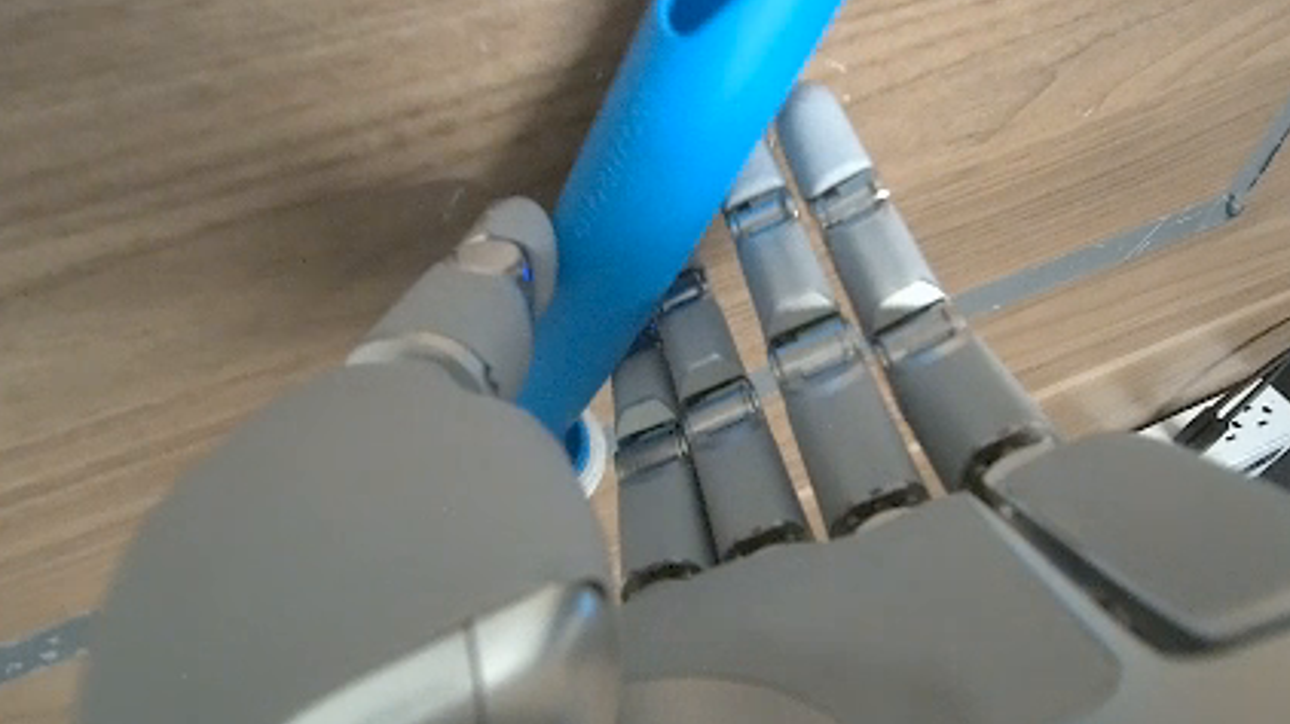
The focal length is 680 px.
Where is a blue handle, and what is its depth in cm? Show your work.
Position in the image: (674, 117)
Edge pixels: (590, 133), (720, 201)
Apparent span = sqrt((720 - 590)^2 + (201 - 133)^2) = 147 px
True span: about 2.4 cm
Distance = focal length * true span / apparent span = 680 * 2.4 / 147 = 11.1 cm
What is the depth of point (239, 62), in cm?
11.0
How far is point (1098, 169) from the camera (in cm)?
21.7
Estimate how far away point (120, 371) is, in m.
0.135
